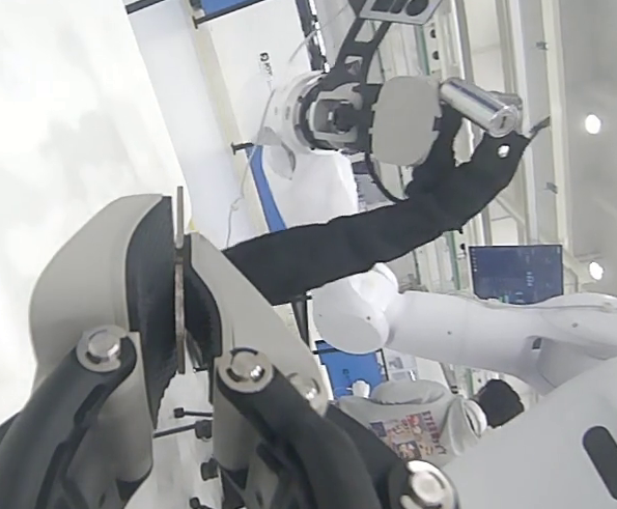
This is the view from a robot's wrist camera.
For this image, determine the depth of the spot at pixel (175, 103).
315.0 cm
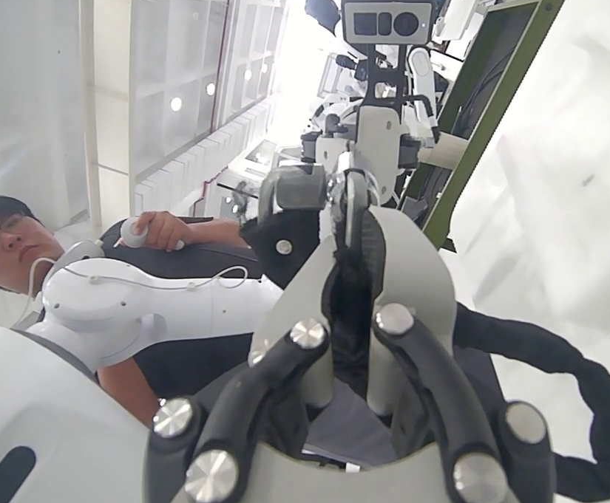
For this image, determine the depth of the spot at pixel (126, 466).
34.5 cm
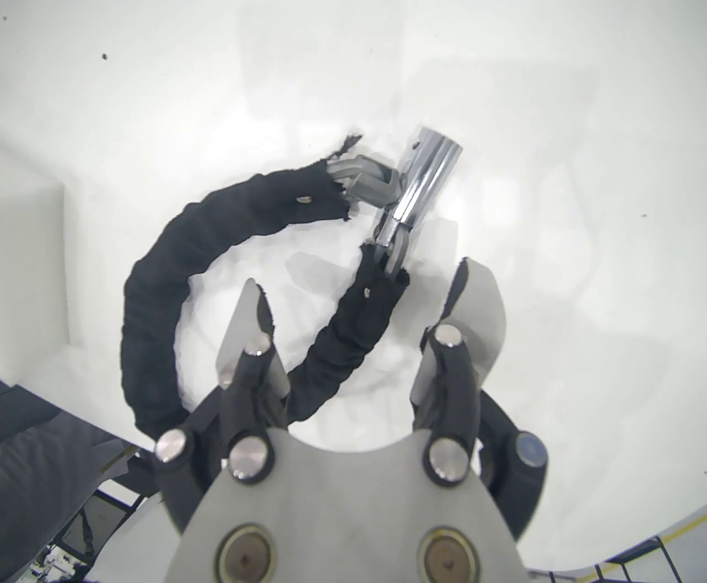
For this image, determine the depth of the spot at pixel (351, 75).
10.1 cm
